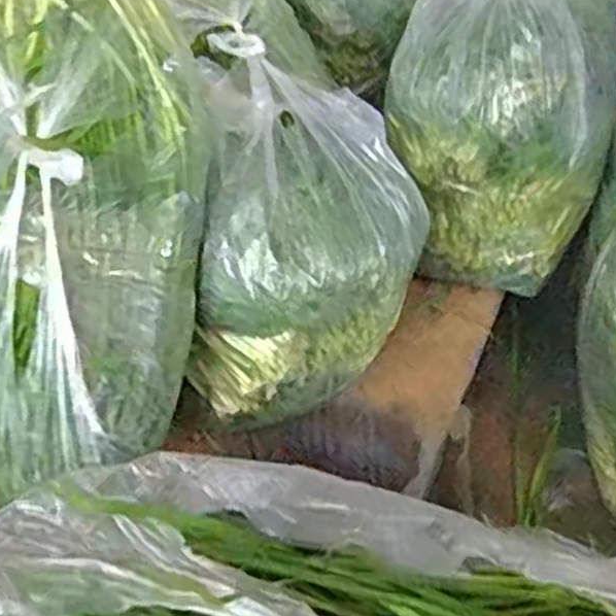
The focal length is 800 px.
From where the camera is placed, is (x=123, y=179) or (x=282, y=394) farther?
(x=282, y=394)

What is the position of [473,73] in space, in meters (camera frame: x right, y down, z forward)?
(0.166, -0.235, 0.771)

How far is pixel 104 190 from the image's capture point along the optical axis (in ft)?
2.275

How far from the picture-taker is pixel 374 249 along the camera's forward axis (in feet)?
2.439

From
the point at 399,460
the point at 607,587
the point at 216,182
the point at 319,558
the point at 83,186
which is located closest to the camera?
the point at 607,587

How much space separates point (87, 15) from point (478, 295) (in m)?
0.516

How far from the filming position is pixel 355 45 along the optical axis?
1.017 meters

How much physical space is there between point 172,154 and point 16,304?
179 millimetres

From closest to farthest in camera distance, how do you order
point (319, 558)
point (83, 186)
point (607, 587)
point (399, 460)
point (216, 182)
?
point (607, 587) < point (319, 558) < point (83, 186) < point (216, 182) < point (399, 460)

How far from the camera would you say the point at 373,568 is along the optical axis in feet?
1.996

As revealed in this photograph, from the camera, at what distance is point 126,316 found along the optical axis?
70.1cm

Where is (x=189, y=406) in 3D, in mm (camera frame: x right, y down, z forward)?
(-118, 98, 843)

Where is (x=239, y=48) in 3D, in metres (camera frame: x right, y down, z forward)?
(-0.070, -0.270, 0.826)

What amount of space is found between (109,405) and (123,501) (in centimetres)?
9.7

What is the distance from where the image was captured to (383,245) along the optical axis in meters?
0.750

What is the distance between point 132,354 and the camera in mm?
698

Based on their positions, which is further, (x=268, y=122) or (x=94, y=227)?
(x=268, y=122)

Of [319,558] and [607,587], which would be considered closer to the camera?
[607,587]

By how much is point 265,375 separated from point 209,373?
0.068 meters

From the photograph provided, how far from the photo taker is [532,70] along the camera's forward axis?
0.773 meters

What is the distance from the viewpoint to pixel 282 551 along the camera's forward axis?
2.004 feet

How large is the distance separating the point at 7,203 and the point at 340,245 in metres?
0.277

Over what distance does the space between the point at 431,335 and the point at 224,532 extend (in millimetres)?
388
